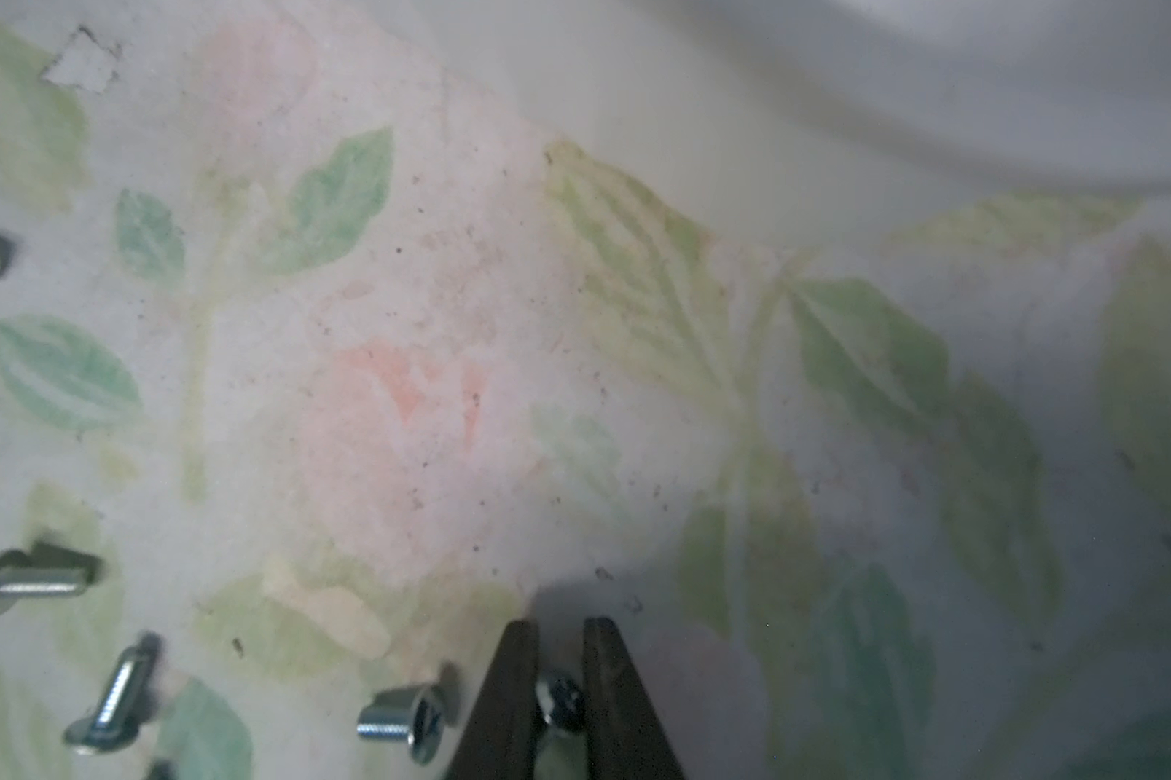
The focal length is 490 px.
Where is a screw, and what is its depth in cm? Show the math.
Position in the image: (403, 714)
Edge pixels: (373, 700), (442, 731)
Size in the image = √((442 - 373)² + (731 - 700)²) = 76 px
True size ≈ 1.5 cm
Distance from the camera = focal length × true size / size in the image = 490 × 1.5 / 76 = 9.7 cm
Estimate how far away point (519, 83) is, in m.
0.106
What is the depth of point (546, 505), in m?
0.101
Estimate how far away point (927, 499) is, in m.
0.098
